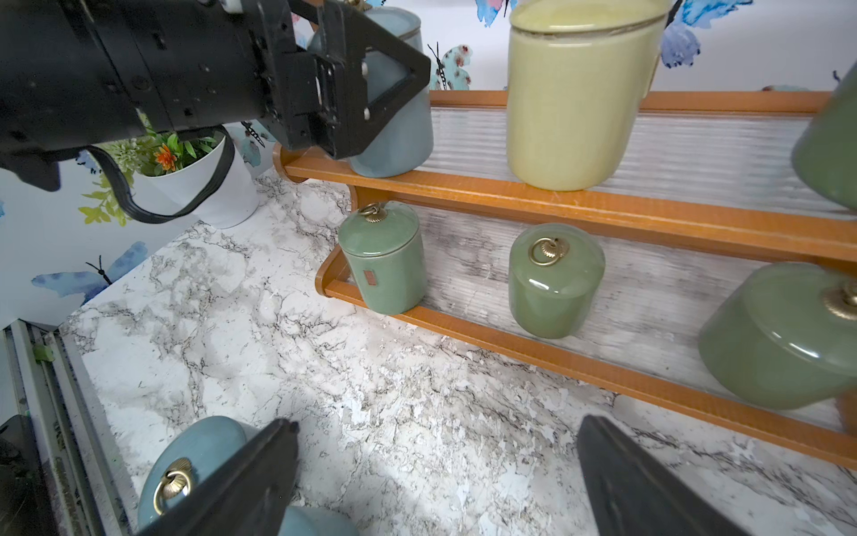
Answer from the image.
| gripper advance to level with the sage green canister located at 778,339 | 87 millimetres |
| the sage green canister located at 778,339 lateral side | right |
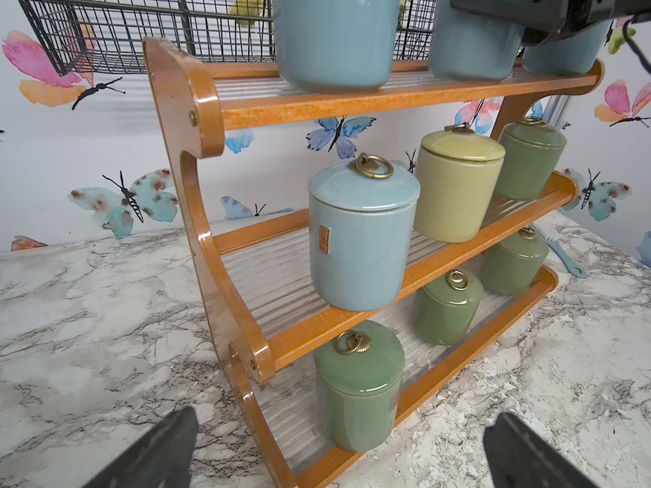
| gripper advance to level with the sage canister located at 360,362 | 127 millimetres |
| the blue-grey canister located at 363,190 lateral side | right |
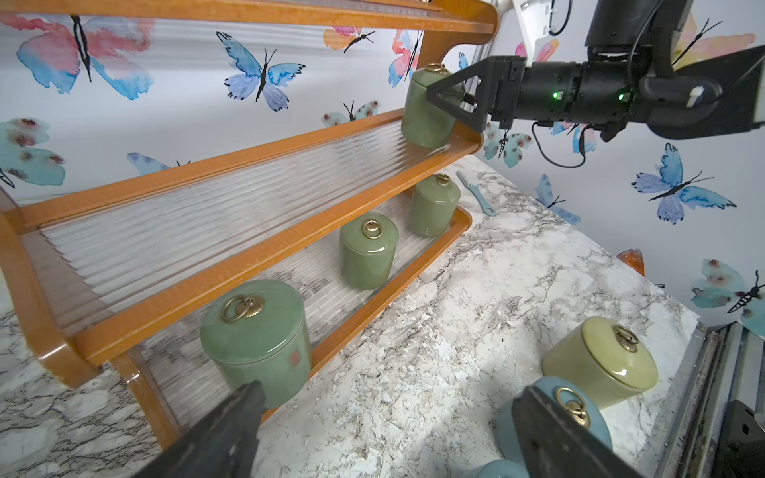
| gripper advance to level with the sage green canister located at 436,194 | 340 millimetres |
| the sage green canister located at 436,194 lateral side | right |
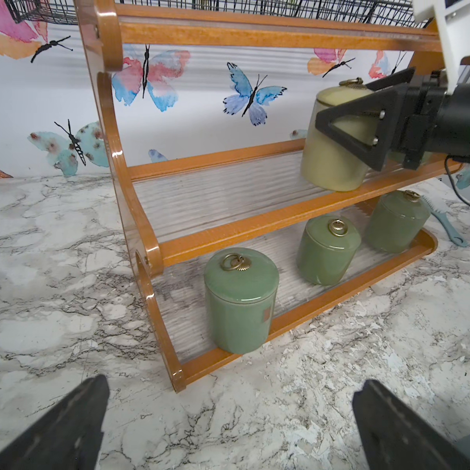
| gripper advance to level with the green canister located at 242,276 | 158 millimetres |
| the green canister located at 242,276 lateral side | right |
